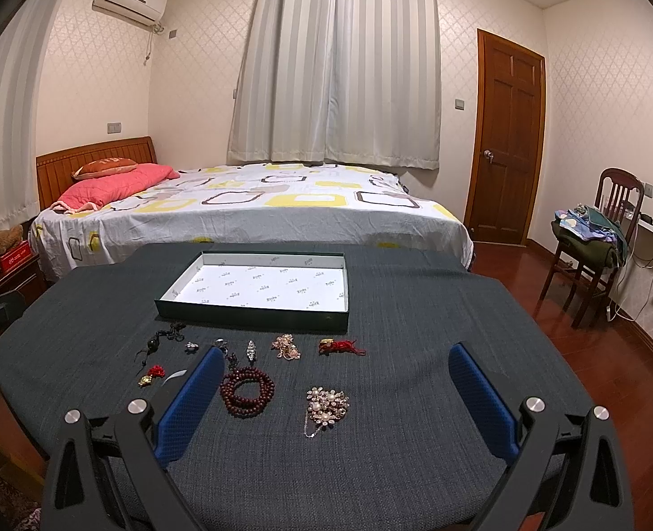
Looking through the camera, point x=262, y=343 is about 0.38 m away.
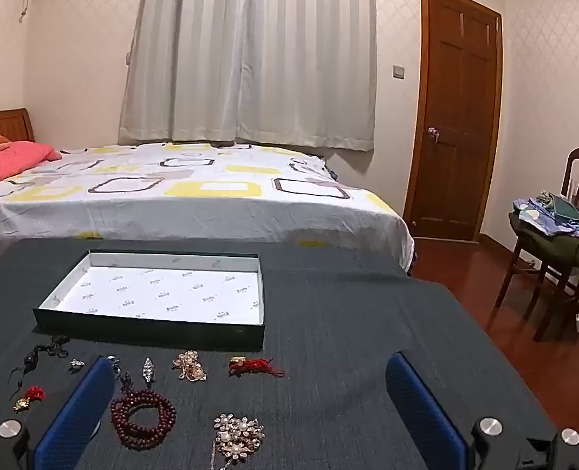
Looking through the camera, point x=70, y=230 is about 0.74 m away.
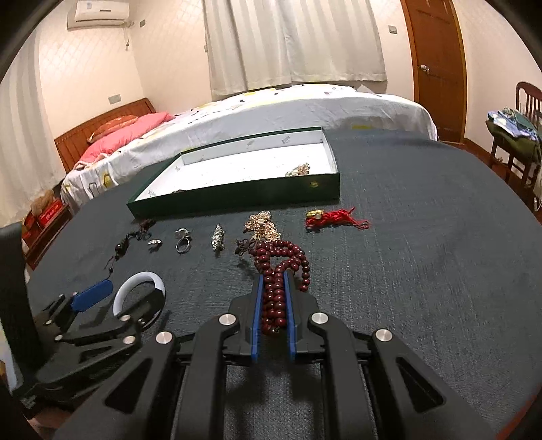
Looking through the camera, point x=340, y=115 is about 0.53 m away.
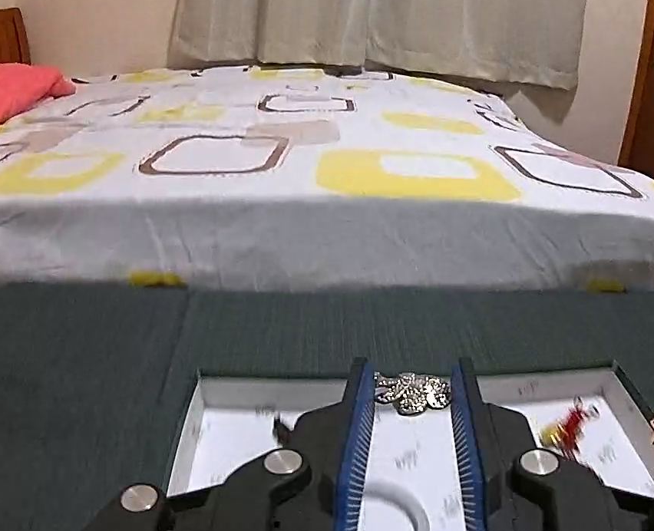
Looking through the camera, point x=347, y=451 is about 0.09 m away.
